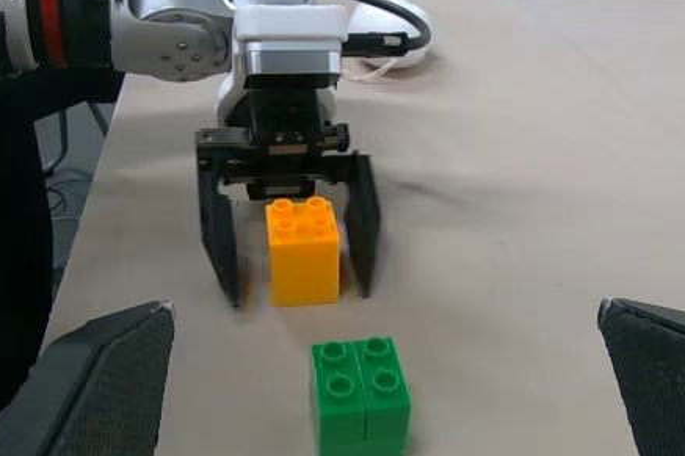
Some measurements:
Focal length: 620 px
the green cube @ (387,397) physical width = 15 mm
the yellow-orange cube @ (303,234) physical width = 30 mm
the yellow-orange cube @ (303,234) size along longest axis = 47 mm
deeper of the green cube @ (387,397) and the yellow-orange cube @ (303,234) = The yellow-orange cube
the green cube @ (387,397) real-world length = 36 mm
